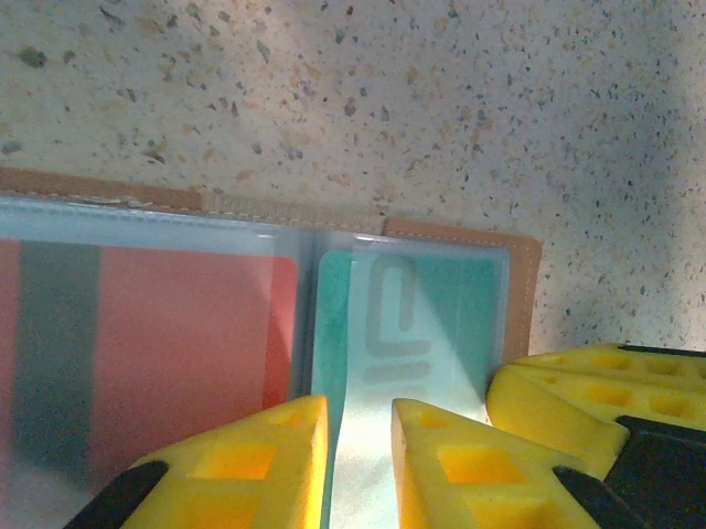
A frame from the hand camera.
**If things can only be pushed rightward in the camera's view, which of the red credit card @ <167, 343> or the teal credit card @ <441, 320> should be pushed to widen the gap between them?**
The teal credit card

**If you cut the photo vertically between the red credit card @ <167, 343> and the teal credit card @ <441, 320>, would the teal credit card @ <441, 320> be on the left-hand piece?**
No

